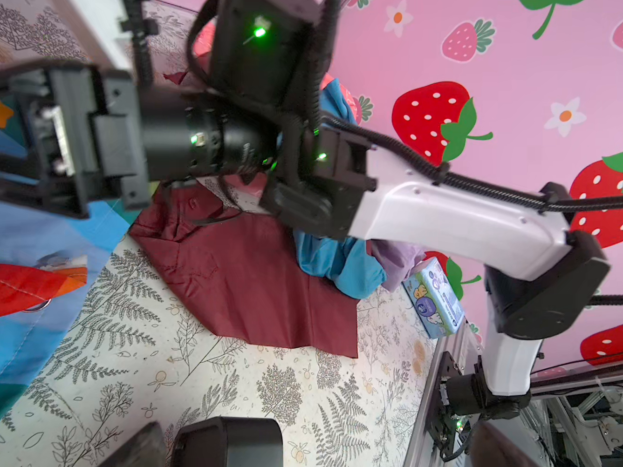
- more distant of point 349,32 / point 577,51: point 349,32
- depth to point 10,337: 199 millimetres
- depth difference (point 305,208 farther than point 228,436): 39 millimetres
- estimated depth of point 267,243: 406 millimetres
- point 392,219 distance from point 577,51: 579 millimetres
- point 392,219 depth (from camera): 231 millimetres
- measured distance point 267,243 to point 228,436: 247 millimetres
